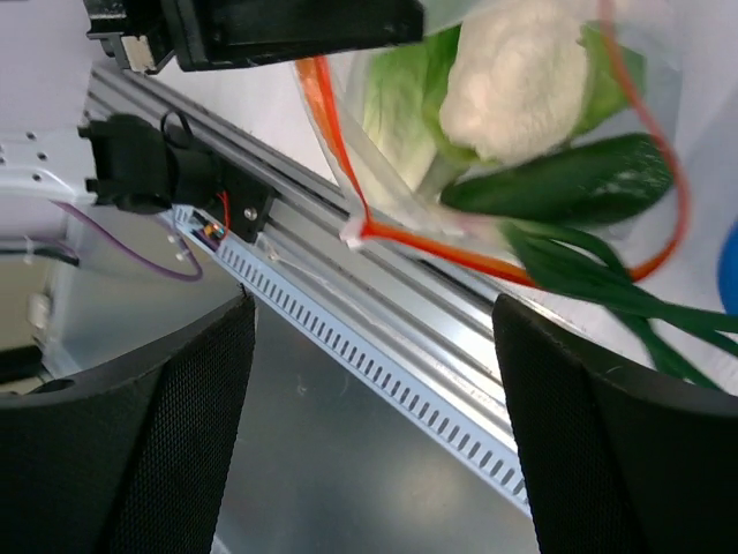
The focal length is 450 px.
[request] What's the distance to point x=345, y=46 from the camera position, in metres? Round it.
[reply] around 0.17 metres
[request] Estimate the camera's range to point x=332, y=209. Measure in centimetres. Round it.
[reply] around 47 centimetres
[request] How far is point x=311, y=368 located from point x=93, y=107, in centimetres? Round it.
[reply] around 53 centimetres
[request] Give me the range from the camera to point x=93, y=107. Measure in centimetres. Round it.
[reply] around 69 centimetres
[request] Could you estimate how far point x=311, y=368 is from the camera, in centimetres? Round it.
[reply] around 49 centimetres
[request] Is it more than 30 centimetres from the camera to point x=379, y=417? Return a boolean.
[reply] true
